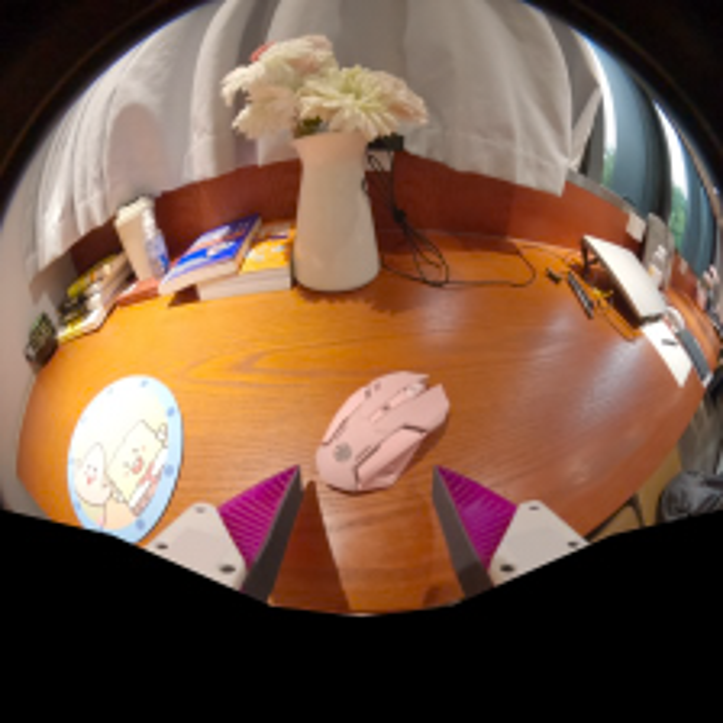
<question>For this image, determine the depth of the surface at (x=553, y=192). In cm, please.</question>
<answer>Approximately 37.0 cm.</answer>
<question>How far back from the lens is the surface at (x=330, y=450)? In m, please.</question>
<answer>Around 0.193 m.</answer>
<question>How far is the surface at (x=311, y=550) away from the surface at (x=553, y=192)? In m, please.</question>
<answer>My estimate is 0.648 m.</answer>
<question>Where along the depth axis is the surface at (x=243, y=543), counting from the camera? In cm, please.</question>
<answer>7.9 cm, roughly.</answer>
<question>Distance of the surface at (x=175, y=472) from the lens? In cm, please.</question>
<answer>It's roughly 19.6 cm from the lens.</answer>
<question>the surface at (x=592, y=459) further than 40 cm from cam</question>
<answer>nope</answer>
